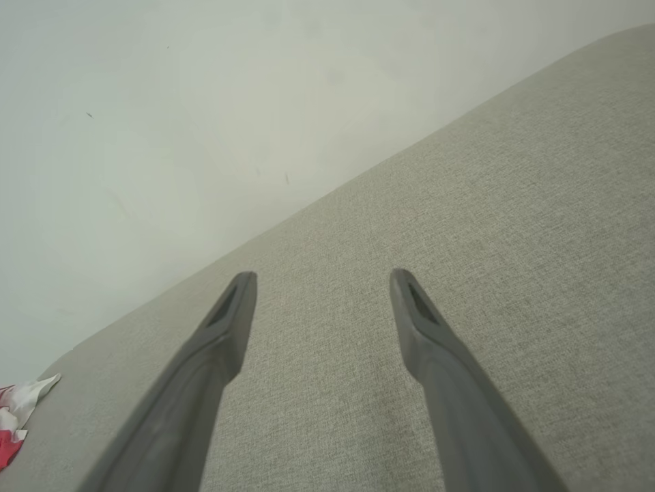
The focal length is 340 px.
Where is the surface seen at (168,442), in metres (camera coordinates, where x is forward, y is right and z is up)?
(0.059, -0.029, -0.036)

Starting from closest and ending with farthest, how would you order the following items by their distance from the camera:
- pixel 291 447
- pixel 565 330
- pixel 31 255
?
pixel 565 330
pixel 291 447
pixel 31 255

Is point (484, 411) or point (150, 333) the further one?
point (150, 333)

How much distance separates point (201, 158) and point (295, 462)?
50.7 centimetres

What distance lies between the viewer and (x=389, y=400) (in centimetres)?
17.2

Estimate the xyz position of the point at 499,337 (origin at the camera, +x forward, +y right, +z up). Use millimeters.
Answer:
(165, 88, -46)

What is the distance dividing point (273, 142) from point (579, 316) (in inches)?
19.43

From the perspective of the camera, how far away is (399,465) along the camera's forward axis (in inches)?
5.83

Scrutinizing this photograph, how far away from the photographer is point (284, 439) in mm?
187

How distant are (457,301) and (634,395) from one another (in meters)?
0.089

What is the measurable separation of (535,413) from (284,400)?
14.0 centimetres

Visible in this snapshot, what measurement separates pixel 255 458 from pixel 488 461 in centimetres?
17.5

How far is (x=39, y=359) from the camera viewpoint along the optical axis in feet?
2.720

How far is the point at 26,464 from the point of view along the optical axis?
0.339 meters

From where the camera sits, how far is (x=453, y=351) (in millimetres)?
77

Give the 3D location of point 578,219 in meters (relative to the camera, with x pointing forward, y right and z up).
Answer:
(0.189, 0.145, 0.015)

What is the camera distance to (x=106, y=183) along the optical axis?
23.25 inches

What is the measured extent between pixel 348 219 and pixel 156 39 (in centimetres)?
39.1

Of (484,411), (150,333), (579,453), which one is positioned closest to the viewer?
(484,411)

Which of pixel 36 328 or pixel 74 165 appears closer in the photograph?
pixel 74 165

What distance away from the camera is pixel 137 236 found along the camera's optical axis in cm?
64.3

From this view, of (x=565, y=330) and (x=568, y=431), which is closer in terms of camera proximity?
(x=568, y=431)

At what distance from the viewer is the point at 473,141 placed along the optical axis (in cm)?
31.8
